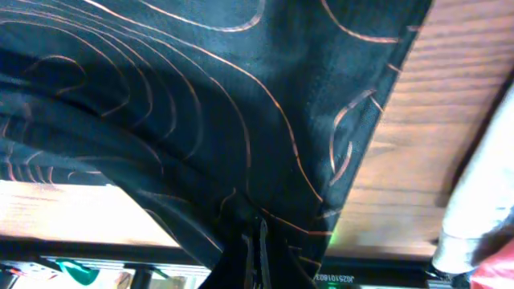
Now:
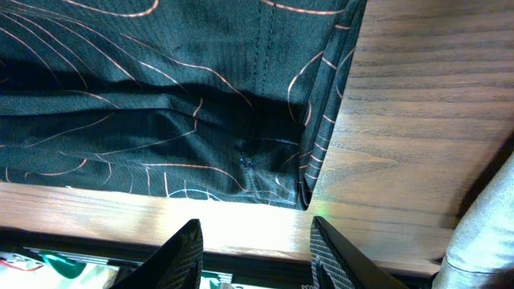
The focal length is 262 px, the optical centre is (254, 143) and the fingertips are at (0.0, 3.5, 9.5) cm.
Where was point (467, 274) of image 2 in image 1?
[462, 242]
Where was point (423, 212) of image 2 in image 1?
[420, 192]
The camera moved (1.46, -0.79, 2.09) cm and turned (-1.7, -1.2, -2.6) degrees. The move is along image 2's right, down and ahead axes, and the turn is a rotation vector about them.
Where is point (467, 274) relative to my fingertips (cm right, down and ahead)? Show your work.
Match in image 1: (462, 242)
Lens distortion: small
Corrected for the turn = (462, 242) rotated by (1.7, 1.2, 2.6) degrees = (464, 244)
Disparity in y = 244 - 274 = -30 px
Pixels from centre = 244 - 143 = 101 px
Depth = (focal length * move down - pixels from centre * move ahead) / disparity = (262 * (-0.79) - 101 * 2.09) / (-30) = (-206.98 - 211.09) / (-30) = -418.07 / (-30) = 13.9 cm
Right of the camera ~ 11.5 cm
Down from the camera ~ 7.1 cm
From the fingertips = (right, down, depth) - fingertips = (11.5, 7.1, 13.9) - (0.0, 3.5, 9.5) = (11.5, 3.6, 4.4) cm
Between the fingers? no
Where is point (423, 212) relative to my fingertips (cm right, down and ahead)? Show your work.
Match in image 1: (420, 192)
Lens distortion: small
Corrected for the turn = (420, 192) rotated by (1.7, 1.2, 2.6) degrees = (425, 192)
Disparity in y = 192 - 212 = -20 px
Pixels from centre = 192 - 143 = 49 px
Depth = (focal length * move down - pixels from centre * move ahead) / disparity = (262 * (-0.79) - 49 * 2.09) / (-20) = (-206.98 - 102.41) / (-20) = -309.39 / (-20) = 15.5 cm
Right of the camera ~ 10.2 cm
Down from the camera ~ 4.1 cm
From the fingertips = (right, down, depth) - fingertips = (10.2, 4.1, 15.5) - (0.0, 3.5, 9.5) = (10.2, 0.6, 6.0) cm
Between the fingers? no
